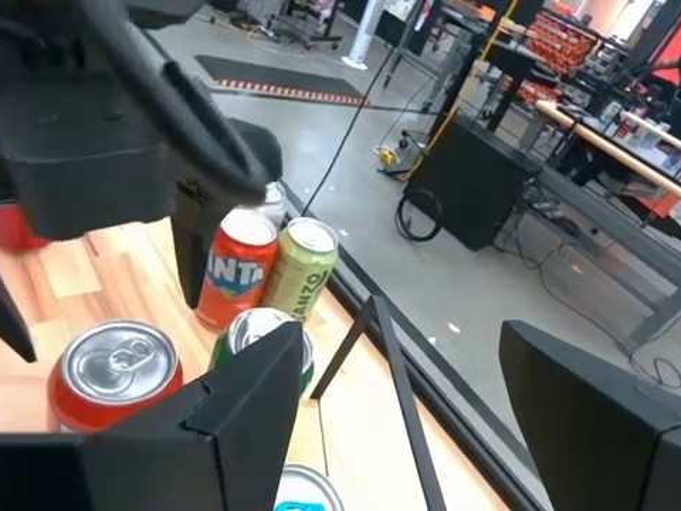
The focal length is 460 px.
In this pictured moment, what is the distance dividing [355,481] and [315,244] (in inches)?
8.90

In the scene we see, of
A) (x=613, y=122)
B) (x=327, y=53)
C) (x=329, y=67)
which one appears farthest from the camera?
(x=327, y=53)

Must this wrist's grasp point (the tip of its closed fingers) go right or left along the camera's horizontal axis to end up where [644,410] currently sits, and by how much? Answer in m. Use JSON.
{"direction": "right", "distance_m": 0.026}

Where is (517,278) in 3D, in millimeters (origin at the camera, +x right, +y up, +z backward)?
(990, -131, -2530)

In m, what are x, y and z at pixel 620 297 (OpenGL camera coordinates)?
(1.731, -0.258, -2.743)

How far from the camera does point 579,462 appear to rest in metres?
0.073

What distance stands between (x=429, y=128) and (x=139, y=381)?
385.7cm

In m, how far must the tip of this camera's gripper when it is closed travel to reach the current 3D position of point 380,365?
0.446

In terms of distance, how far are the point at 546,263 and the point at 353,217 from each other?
127.8cm

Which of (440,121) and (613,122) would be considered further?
(440,121)

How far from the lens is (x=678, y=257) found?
2.195 metres

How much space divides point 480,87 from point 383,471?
3327mm

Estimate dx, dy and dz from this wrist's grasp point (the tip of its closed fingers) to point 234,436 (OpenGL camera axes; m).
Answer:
(-0.031, -0.006, 0.044)

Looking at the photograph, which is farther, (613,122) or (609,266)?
(609,266)

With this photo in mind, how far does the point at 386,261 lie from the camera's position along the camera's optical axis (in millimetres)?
2206

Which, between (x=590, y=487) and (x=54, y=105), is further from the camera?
(x=54, y=105)

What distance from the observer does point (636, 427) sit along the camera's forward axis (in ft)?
0.195

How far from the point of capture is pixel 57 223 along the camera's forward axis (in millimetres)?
156

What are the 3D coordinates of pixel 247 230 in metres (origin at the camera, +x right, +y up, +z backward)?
(-0.088, 0.024, -0.445)

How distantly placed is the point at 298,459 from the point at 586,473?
329mm

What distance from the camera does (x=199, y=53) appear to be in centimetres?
340.1

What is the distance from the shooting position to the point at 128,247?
543mm

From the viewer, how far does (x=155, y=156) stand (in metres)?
0.161

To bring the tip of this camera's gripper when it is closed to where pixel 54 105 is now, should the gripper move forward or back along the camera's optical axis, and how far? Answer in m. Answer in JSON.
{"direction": "forward", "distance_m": 0.049}

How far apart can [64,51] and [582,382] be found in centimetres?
20.0

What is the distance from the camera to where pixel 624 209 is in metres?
2.510

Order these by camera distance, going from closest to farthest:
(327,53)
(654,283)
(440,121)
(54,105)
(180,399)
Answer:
1. (180,399)
2. (54,105)
3. (654,283)
4. (440,121)
5. (327,53)
